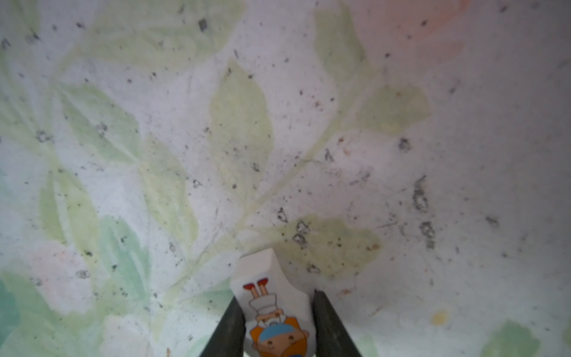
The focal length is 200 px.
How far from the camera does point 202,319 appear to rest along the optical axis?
0.335ft

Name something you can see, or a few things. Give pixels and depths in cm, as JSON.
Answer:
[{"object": "cartoon block", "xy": [268, 269], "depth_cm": 7.9}]

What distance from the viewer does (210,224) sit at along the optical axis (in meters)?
0.09

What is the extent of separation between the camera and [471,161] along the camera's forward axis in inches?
3.12

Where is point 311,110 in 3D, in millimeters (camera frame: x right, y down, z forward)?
(12, -28, 77)

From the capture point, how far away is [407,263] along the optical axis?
0.09 meters

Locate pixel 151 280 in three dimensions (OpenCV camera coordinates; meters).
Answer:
(-0.063, 0.042, 0.098)

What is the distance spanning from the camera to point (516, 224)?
85mm

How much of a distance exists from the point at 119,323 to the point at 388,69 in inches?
6.55

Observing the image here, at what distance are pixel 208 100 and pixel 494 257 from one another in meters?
0.14

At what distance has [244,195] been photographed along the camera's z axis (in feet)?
0.28

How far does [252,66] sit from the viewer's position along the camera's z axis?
0.243 ft

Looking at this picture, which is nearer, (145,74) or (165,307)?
(145,74)

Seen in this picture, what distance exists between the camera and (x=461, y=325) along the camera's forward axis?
98mm

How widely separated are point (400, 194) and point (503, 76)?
2.02 inches

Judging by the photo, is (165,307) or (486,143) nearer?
(486,143)

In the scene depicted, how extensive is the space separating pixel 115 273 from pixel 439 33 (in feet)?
0.54
